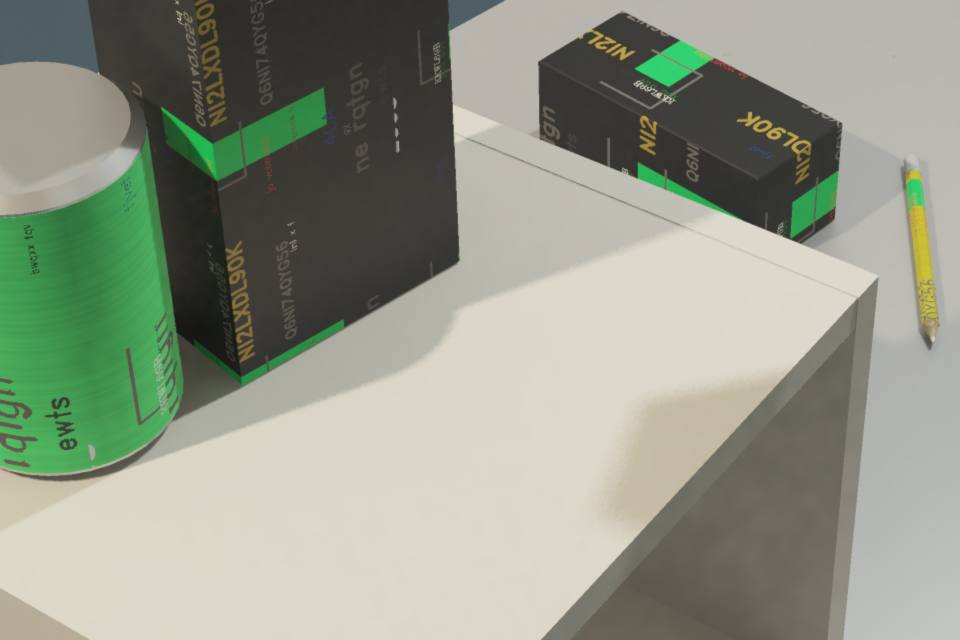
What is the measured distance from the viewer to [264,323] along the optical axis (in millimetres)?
788

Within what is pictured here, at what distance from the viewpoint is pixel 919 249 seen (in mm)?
1153

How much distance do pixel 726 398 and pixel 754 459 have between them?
11.7 cm

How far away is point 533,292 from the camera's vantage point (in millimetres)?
828

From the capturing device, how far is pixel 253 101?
28.95 inches

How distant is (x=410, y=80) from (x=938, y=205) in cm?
47.8

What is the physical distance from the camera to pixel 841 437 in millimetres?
863

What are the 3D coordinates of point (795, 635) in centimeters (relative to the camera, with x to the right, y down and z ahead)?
(12.0, 12.0, 93.9)

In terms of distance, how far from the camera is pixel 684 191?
1.158 meters

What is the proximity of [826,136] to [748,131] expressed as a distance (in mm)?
36

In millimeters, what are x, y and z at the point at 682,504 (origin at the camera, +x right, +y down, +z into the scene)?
(62, 57, 760)

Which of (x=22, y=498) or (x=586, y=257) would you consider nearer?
(x=22, y=498)

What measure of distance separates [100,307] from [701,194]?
18.80 inches

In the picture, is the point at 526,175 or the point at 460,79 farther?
the point at 460,79

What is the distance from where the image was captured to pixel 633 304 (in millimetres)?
821

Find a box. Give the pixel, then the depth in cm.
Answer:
(691, 126), 114.6 cm

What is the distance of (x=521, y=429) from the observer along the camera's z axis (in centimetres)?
77.7

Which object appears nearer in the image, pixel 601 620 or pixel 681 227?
pixel 681 227
